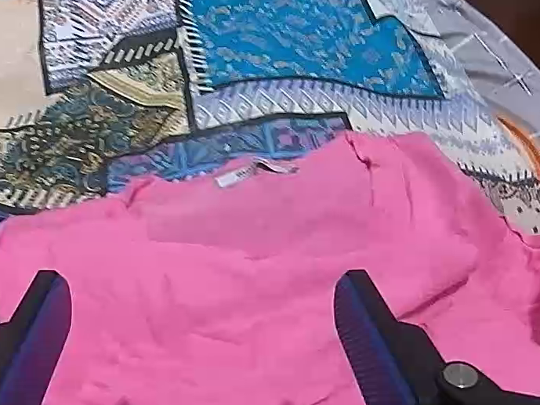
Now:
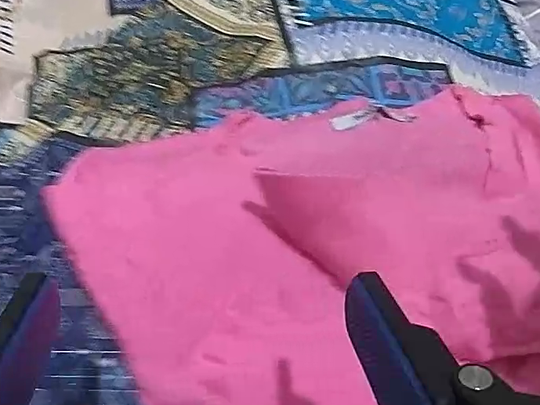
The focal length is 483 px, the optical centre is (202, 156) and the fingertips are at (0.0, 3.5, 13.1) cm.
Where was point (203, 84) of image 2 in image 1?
[116, 153]
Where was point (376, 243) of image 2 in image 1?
[241, 286]
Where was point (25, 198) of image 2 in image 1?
out of view
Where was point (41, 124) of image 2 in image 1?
out of view
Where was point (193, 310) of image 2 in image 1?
[84, 346]
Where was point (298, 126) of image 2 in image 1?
[192, 186]
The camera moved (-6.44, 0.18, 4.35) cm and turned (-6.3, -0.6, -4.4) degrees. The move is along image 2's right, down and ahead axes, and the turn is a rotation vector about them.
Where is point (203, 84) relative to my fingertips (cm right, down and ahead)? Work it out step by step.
In image 1: (116, 153)
Lens distortion: small
Corrected for the turn = (116, 153) rotated by (6.3, 0.6, 4.4) degrees = (123, 93)
Shift in x = 123 - 203 = -80 px
Pixels from centre = 123 - 202 = -79 px
Depth = (focal length * move right - pixels from centre * move ahead) / shift = (483 * (-6.44) - (-79) * 4.35) / (-80) = (-3110.52 - (-343.65)) / (-80) = -2766.87 / (-80) = 34.6 cm
Right of the camera ~ 0.0 cm
Down from the camera ~ -5.3 cm
From the fingertips = (right, down, depth) - fingertips = (0.0, -5.3, 34.6) - (0.0, 3.5, 13.1) = (0.0, -8.8, 21.5) cm
Is that point where the fingertips would close? no
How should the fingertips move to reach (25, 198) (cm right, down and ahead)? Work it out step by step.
In image 1: out of view, so can't triangulate
Estimated depth ~ 26.8 cm
Right of the camera ~ -10.4 cm
Down from the camera ~ 2.4 cm
From the fingertips = (right, down, depth) - fingertips = (-10.4, 2.4, 26.8) - (0.0, 3.5, 13.1) = (-10.4, -1.1, 13.7) cm
Is that point where the fingertips would close? no
